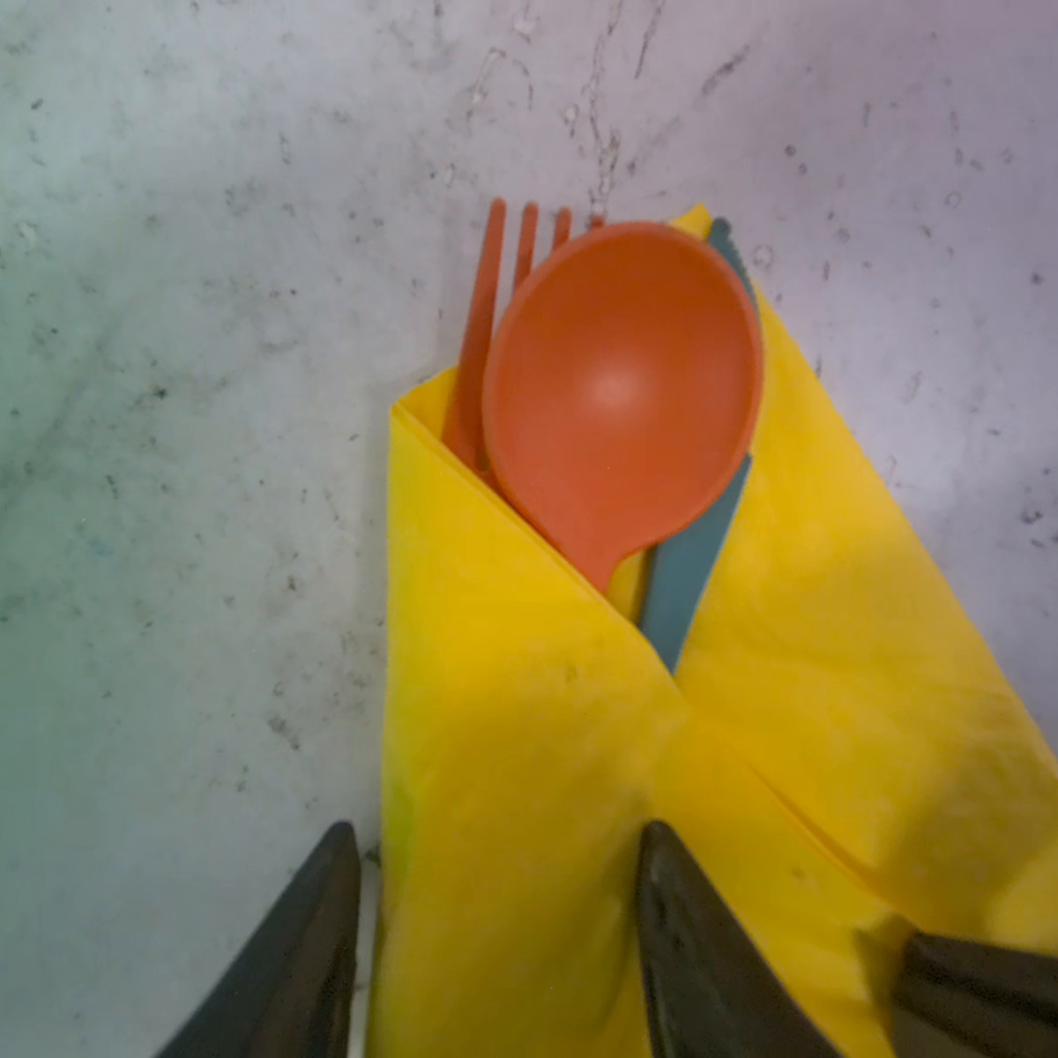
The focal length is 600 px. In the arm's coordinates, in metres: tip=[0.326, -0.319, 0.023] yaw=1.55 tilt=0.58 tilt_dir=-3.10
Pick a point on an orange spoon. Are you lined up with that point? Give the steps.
Orange spoon: pixel (623, 393)
Where the gripper would land: (496, 865)
Gap right in the picture ≈ 0.021 m
Gap up in the picture ≈ 0.068 m
Picture right, in the arm's axes = (cos(yaw), sin(yaw)) = (cos(1.55), sin(1.55)) = (0.021, 1.000)
Picture up, in the arm's axes = (-sin(yaw), cos(yaw)) = (-1.000, 0.021)
Move = gap right × picture right + gap up × picture up = 0.021 × (0.021, 1.000) + 0.068 × (-1.000, 0.021) = (-0.068, 0.022) m
New position = tip + move = (0.326, -0.319) + (-0.068, 0.022) = (0.258, -0.297) m
Length of the move = √((-0.068)² + 0.022²) = 0.071 m
Lined up (within 0.02 m)? 0.071 ≥ 0.02, so no
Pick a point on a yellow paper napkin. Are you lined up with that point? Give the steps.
Yellow paper napkin: pixel (522, 733)
Where the gripper would land: (496, 865)
Gap right in the picture ≈ 0.005 m
Gap up in the picture ≈ 0.021 m
Picture right, in the arm's axes = (cos(yaw), sin(yaw)) = (cos(1.55), sin(1.55)) = (0.021, 1.000)
Picture up, in the arm's axes = (-sin(yaw), cos(yaw)) = (-1.000, 0.021)
Move = gap right × picture right + gap up × picture up = 0.005 × (0.021, 1.000) + 0.021 × (-1.000, 0.021) = (-0.021, 0.005) m
New position = tip + move = (0.326, -0.319) + (-0.021, 0.005) = (0.305, -0.314) m
Length of the move = √((-0.021)² + 0.005²) = 0.022 m
Lined up (within 0.02 m)? 0.022 ≥ 0.02, so no
